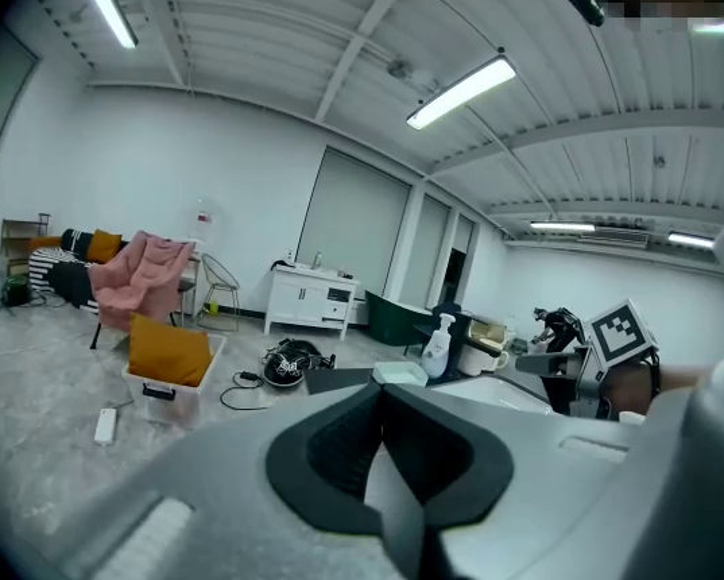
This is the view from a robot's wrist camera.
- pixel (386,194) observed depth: 3200 millimeters.
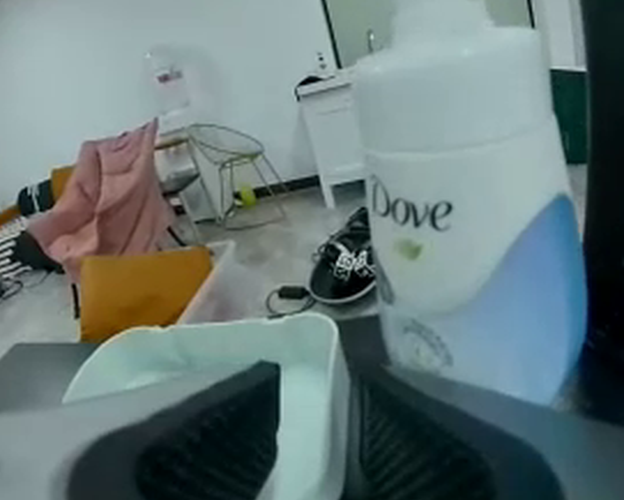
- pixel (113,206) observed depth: 1454 millimeters.
